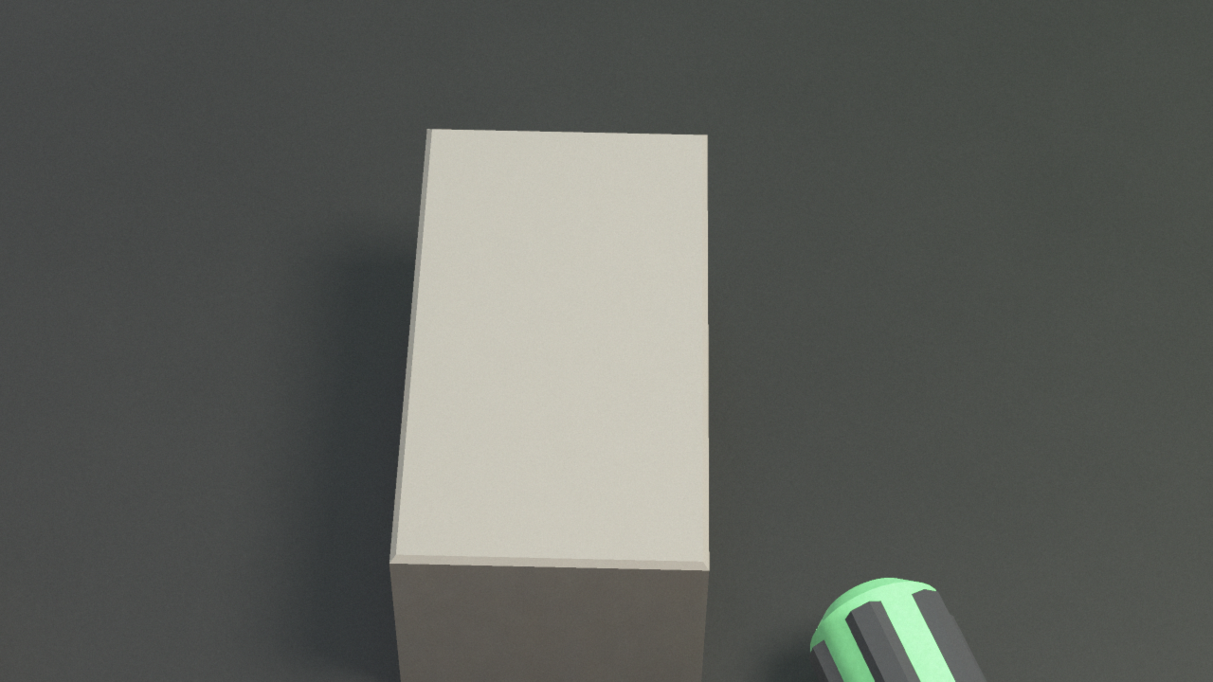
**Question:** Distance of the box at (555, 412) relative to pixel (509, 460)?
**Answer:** 10 mm.

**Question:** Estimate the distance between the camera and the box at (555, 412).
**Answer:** 346 mm.

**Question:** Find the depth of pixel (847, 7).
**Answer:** 438 mm.

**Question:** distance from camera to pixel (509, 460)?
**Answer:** 342 mm.

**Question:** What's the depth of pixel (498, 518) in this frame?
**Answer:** 336 mm.

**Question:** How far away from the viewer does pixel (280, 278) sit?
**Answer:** 400 mm.

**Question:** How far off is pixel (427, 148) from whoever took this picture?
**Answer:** 376 mm.

